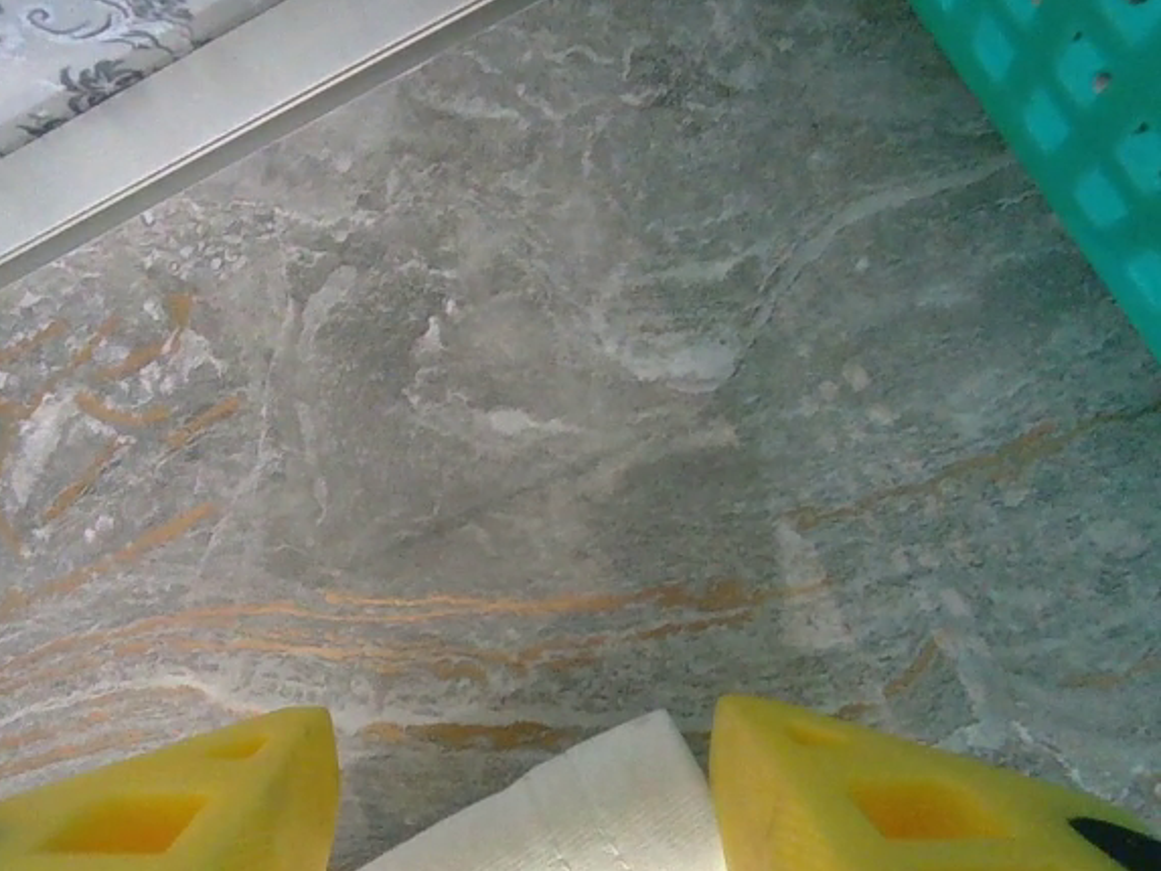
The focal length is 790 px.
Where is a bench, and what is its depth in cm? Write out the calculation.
Pixel: (533, 357)
Edges: (477, 36), (522, 769)
Size in the image = √((522 − 477)² + (769 − 36)²) = 734 px
Actual size ≈ 11.3 cm
Depth = focal length × actual size / size in the image = 790 × 11.3 / 734 = 12.2 cm
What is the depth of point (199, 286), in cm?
13.0
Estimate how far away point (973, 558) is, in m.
0.104
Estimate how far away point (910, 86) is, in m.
0.112
